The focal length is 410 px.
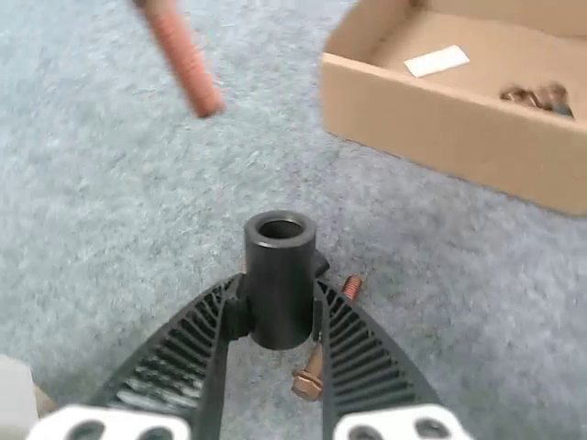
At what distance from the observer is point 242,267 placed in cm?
26.8

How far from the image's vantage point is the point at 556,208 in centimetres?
26.4

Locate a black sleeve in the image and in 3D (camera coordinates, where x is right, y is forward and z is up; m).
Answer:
[280, 261], at (-0.006, 0.113, -0.011)

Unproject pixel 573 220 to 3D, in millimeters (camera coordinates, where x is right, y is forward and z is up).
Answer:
(172, 263, 0)

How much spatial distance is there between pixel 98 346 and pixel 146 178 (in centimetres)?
12.7

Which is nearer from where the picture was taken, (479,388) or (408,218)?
(479,388)

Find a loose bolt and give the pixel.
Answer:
[316,368]

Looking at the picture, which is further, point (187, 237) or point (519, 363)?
point (187, 237)

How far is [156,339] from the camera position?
9.7 centimetres

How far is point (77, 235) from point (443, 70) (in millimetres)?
312

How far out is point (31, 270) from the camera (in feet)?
0.922

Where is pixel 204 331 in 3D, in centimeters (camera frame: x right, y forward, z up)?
(-2.5, 10.5, -2.8)

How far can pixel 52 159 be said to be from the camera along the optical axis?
0.338 m

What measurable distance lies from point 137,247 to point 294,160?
128 mm

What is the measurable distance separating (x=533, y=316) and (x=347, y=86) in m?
0.180

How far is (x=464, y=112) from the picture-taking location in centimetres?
24.1

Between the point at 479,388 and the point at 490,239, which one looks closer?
the point at 479,388

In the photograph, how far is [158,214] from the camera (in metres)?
0.297

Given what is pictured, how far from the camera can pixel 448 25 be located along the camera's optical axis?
37.8 centimetres
